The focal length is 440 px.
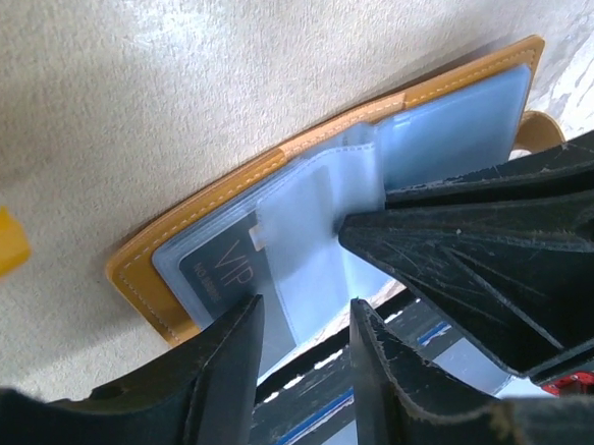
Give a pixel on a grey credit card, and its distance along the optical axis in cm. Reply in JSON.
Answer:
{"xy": [220, 271], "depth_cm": 13.4}

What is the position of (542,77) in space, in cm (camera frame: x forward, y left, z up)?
(19.4, -11.3, 6.6)

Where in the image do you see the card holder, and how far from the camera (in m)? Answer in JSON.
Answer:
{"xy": [195, 205], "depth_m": 0.120}

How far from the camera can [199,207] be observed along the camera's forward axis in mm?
121

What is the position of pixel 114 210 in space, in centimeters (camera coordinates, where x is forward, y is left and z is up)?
(11.1, 4.5, 0.3)

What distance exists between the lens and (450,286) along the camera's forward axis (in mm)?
143

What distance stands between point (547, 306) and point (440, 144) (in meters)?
0.07

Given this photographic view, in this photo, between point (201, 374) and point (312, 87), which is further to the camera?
point (312, 87)

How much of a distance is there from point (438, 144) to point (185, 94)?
0.305 ft

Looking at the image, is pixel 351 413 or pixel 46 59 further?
pixel 351 413

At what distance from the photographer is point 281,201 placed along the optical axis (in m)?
0.13

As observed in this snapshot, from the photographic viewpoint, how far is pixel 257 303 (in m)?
0.13

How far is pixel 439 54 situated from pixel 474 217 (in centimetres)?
5.7

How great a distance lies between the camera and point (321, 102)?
12.7 centimetres

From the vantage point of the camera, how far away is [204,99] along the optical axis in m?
0.11

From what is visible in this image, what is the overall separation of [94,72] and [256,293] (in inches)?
3.33

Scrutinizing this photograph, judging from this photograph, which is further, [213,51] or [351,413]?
[351,413]

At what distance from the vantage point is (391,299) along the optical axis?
0.25m

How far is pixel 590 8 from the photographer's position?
7.14 inches
